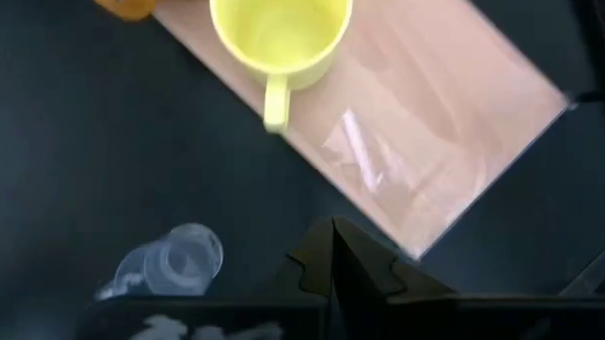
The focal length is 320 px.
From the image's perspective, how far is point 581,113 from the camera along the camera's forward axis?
0.946ft

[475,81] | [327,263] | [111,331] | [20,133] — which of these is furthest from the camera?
[20,133]

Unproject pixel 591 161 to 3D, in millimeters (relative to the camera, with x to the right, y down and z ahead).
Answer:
(267, -8, 292)

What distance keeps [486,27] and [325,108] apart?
0.159m

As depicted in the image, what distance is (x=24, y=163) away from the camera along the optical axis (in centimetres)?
33.1

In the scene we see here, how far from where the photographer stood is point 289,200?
322 mm

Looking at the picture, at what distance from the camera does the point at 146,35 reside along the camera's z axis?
0.325 metres

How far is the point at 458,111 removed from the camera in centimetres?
28.3

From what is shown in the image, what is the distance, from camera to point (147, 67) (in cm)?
32.7

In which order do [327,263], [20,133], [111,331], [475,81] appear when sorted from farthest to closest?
[20,133]
[475,81]
[327,263]
[111,331]

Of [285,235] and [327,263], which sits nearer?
[327,263]

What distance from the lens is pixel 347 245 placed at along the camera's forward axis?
0.265ft

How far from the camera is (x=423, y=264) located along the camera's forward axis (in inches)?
11.51

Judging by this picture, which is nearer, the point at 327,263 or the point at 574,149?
the point at 327,263

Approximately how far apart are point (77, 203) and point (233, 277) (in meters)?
0.183

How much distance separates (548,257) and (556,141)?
0.108m

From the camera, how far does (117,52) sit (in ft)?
1.073

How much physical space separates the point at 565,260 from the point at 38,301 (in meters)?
0.528

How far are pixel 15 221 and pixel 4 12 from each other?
21.7 centimetres

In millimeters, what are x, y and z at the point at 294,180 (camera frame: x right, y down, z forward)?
(-8, 10, 321)

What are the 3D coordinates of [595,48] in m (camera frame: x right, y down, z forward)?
(0.266, -0.110, 0.290)

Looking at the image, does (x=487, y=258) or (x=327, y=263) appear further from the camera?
(x=487, y=258)

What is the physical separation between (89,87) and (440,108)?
1.142 feet
